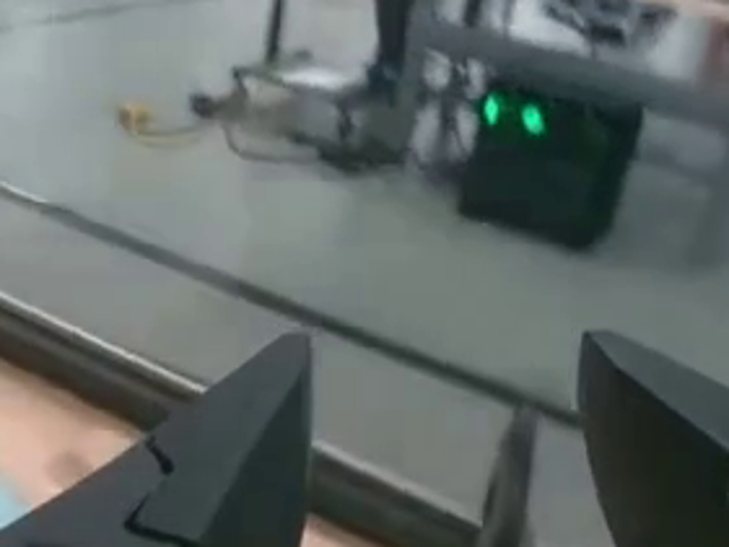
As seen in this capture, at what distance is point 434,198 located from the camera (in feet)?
9.43

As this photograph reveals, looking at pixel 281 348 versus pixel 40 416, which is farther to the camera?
pixel 40 416

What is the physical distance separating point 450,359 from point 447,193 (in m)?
1.04

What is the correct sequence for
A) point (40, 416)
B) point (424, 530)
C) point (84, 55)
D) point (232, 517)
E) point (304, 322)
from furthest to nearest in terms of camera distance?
point (84, 55), point (304, 322), point (40, 416), point (424, 530), point (232, 517)

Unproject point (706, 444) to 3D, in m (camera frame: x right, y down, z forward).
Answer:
(0.030, 0.015, 0.075)

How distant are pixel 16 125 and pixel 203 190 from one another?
2.390 feet

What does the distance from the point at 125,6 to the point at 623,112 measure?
2.83 metres

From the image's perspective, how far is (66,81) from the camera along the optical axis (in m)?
3.21

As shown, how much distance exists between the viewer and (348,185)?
112.66 inches

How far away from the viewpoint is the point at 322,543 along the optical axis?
0.36 metres

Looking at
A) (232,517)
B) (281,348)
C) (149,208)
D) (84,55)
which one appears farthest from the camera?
(84,55)

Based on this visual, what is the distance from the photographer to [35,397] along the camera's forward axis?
405 millimetres

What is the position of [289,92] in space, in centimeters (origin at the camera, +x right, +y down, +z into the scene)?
(-30.3, -73.8, 337.4)

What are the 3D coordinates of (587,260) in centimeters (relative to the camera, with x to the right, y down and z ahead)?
(70.3, -4.4, 265.7)

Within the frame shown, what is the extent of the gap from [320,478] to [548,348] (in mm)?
1827

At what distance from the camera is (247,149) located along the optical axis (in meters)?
2.97

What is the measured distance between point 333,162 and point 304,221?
1.689 ft

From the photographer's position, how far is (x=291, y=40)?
386.2 cm

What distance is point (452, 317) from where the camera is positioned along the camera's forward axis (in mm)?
2202

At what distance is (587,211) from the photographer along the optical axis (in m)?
2.66

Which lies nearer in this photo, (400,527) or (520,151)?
(400,527)

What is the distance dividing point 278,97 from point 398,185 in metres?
0.81

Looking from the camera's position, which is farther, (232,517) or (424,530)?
(424,530)
